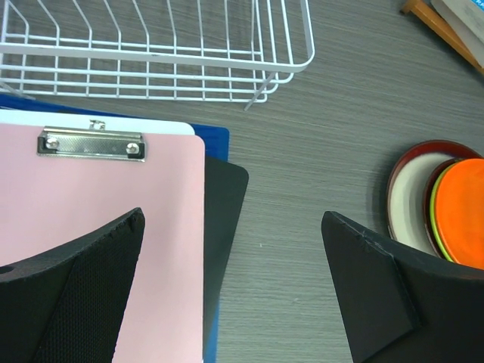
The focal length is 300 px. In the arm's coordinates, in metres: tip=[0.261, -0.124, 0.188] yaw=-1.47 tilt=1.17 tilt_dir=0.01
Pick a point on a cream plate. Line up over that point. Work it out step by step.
Cream plate: at (404, 208)
Spot straight below the gripper: (203, 243)
Gap right in the picture: about 0.249 m
Gap up in the picture: about 0.048 m
Picture right, in the arm's axes = (cos(yaw), sin(yaw)) = (cos(-1.47), sin(-1.47)) = (0.101, -0.995)
Picture up, in the arm's axes = (-sin(yaw), cos(yaw)) = (0.995, 0.101)
Move = gap right * picture right + gap up * picture up = 0.249 * (0.101, -0.995) + 0.048 * (0.995, 0.101) = (0.073, -0.243) m
Target = tip + move = (0.261, -0.124) + (0.073, -0.243) = (0.334, -0.367) m
Length of the move = sqrt(0.073^2 + (-0.243)^2) = 0.254 m
Lined up before moving (within 0.02 m)? 0.254 >= 0.02, so no
